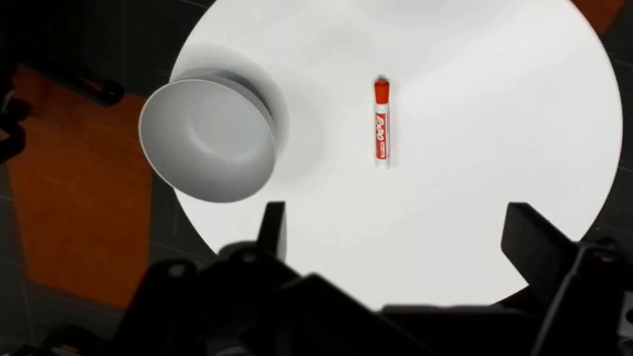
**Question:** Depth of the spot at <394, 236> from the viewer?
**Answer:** ~61.4 centimetres

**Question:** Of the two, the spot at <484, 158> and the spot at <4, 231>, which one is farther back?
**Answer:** the spot at <4, 231>

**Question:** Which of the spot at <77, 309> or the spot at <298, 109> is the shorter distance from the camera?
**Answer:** the spot at <298, 109>

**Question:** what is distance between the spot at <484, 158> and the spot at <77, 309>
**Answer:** ~216.5 centimetres

